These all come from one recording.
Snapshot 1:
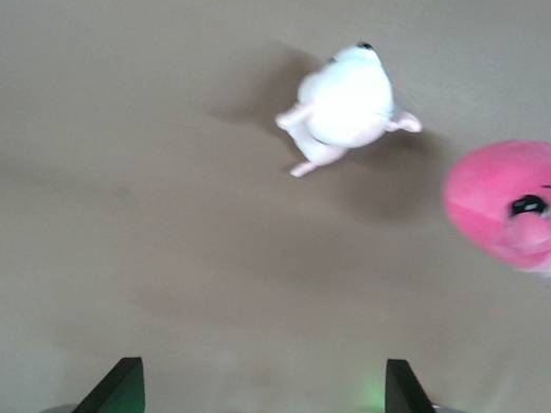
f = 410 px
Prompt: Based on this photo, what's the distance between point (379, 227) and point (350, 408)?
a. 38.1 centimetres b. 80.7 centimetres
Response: a

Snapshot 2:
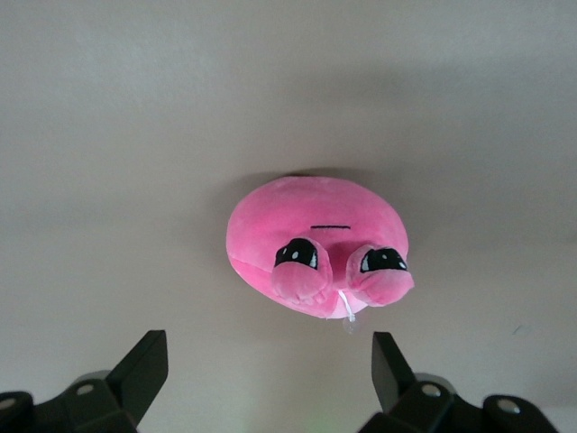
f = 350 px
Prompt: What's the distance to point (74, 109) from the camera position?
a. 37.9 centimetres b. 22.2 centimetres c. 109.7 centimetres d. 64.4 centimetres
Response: a

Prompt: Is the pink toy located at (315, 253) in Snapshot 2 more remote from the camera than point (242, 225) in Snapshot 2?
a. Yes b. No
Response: b

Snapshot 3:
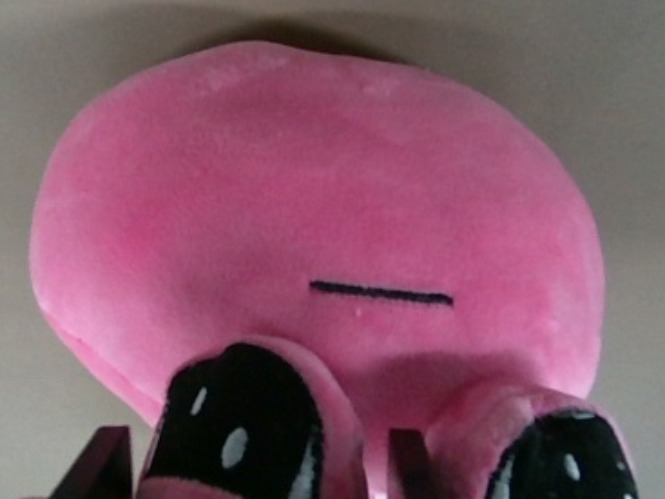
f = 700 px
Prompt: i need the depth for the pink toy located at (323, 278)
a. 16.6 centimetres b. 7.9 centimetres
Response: a

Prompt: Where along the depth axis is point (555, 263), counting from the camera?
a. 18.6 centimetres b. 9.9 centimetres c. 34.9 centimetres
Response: a

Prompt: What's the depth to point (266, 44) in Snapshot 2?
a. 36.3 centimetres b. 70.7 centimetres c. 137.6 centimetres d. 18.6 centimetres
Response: a

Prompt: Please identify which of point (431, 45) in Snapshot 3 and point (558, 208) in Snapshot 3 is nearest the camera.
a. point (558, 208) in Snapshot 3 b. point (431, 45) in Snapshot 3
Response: a

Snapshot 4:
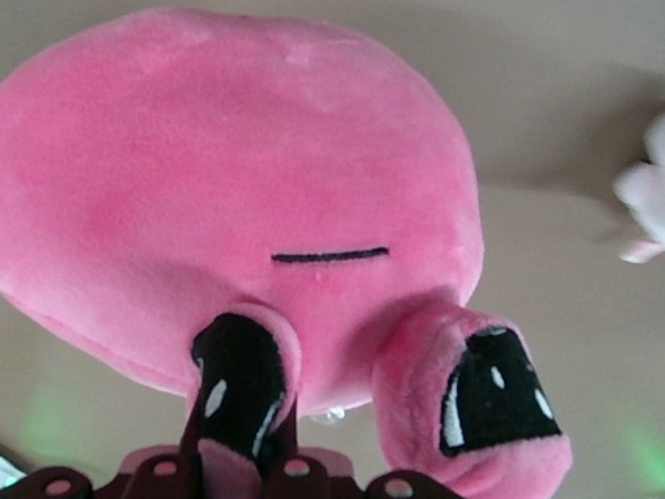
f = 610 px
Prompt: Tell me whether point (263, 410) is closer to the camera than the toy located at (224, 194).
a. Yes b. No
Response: a

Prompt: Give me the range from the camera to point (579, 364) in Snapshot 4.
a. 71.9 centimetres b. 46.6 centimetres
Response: a

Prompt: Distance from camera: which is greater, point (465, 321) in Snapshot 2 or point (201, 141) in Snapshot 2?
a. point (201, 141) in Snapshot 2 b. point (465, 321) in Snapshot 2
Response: b

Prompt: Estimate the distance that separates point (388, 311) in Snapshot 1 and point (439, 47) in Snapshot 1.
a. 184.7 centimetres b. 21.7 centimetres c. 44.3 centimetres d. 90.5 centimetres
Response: c

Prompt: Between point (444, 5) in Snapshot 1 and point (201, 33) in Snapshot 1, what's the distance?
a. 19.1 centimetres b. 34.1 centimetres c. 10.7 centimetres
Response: b

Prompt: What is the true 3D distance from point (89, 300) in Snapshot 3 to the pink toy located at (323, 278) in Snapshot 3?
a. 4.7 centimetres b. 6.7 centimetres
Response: b

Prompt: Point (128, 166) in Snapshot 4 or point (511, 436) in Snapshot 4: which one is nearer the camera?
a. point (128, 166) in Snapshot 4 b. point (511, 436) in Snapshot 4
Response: b

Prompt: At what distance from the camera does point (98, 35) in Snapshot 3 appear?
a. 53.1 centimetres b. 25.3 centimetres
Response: b

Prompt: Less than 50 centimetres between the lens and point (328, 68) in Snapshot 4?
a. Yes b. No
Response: a

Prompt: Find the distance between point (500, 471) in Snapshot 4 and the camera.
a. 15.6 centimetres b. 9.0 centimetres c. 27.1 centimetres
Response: a

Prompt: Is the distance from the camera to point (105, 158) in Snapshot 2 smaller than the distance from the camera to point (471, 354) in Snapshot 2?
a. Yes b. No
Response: a

